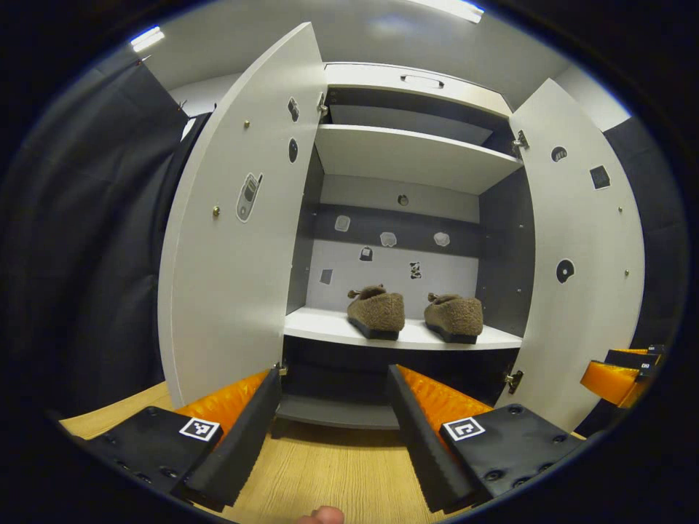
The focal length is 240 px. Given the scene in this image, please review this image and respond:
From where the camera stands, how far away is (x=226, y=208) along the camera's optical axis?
0.18m

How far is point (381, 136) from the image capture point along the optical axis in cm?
47.1

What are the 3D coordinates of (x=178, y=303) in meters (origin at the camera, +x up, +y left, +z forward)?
(-0.032, 0.115, 0.124)

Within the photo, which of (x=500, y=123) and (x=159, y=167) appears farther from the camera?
(x=159, y=167)

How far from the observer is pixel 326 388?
0.55 meters

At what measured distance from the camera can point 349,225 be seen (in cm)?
69.5

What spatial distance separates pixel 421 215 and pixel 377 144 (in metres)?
0.29

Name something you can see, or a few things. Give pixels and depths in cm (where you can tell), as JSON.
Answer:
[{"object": "shoe cabinet", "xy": [412, 156], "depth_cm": 55.0}, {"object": "wooden worktop", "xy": [335, 472]}]

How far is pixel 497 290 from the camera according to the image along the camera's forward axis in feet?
1.89

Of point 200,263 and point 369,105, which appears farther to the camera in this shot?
point 369,105

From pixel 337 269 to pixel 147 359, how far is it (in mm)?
946

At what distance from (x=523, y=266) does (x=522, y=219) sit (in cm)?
14.0

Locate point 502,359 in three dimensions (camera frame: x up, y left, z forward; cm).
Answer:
(-27.8, -39.9, 45.7)

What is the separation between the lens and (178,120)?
708 millimetres

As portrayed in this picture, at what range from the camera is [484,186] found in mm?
633

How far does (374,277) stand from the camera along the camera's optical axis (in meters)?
0.69

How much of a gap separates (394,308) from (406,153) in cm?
44.5

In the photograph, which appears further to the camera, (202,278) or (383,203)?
(383,203)
